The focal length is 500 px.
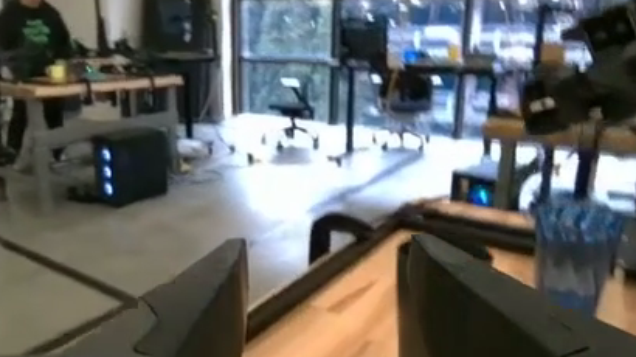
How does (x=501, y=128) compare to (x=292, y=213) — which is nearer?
(x=501, y=128)

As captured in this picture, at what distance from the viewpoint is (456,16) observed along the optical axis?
4.700m

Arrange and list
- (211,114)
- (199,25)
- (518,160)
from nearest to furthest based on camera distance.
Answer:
(518,160), (199,25), (211,114)

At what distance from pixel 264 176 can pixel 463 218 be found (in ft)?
10.969

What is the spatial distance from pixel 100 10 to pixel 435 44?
118.62 inches

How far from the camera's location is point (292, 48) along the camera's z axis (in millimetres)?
5481

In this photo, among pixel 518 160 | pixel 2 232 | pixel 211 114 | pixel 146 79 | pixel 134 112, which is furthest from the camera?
pixel 211 114

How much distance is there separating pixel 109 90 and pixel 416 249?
3.532 metres

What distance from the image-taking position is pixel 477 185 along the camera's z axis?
2627mm

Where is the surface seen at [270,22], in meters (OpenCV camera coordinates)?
(-0.533, -1.730, 5.521)

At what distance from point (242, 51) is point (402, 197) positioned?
9.837 feet

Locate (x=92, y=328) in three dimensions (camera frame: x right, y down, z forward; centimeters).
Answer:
(-91.1, 60.4, 196.2)

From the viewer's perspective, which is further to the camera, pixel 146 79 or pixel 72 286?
pixel 146 79

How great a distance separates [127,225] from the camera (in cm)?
301.0

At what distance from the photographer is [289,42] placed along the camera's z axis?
5.477m

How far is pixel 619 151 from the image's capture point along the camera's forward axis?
72.59 inches

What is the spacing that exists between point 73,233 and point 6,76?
1.119 meters

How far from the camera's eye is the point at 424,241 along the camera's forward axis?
0.104 meters

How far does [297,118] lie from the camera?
5477 millimetres

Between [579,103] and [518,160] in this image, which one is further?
[518,160]

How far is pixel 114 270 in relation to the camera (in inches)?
95.86

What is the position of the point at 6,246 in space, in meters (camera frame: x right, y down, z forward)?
(-1.749, 0.380, 2.688)

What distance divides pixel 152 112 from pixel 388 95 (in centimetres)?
222.8
